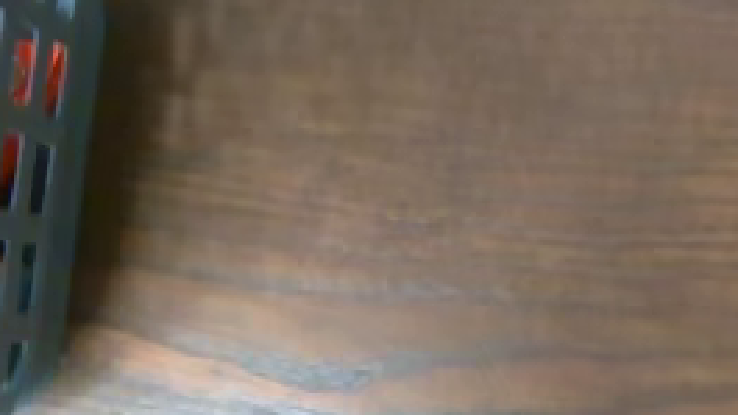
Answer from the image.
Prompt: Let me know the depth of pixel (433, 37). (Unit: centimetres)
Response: 36.4 cm

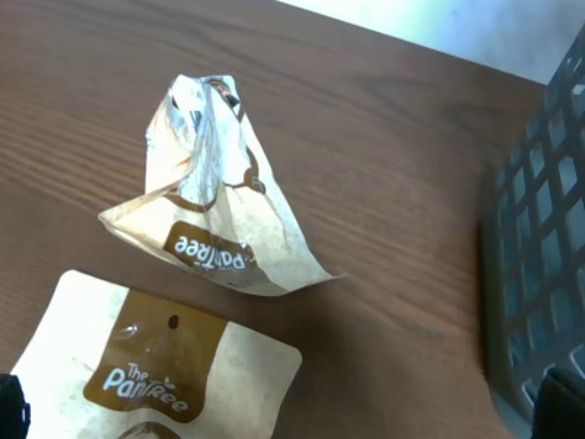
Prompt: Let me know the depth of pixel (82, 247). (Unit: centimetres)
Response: 30.6 cm

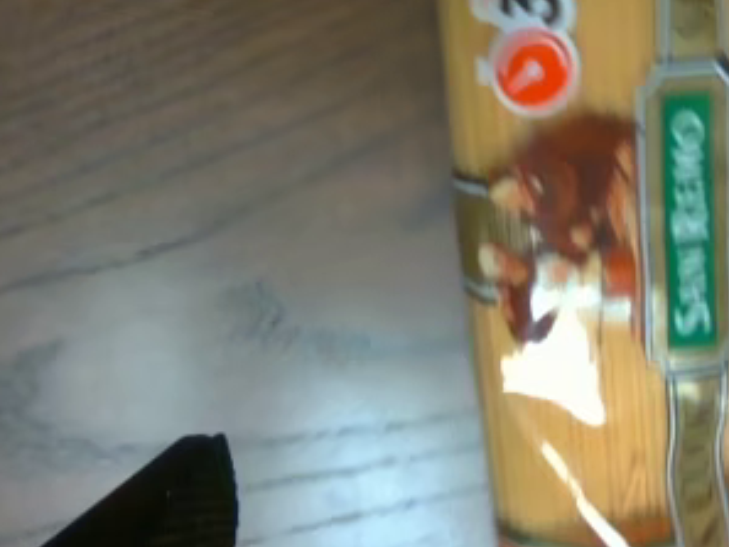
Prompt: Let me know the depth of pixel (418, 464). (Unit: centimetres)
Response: 24.7 cm

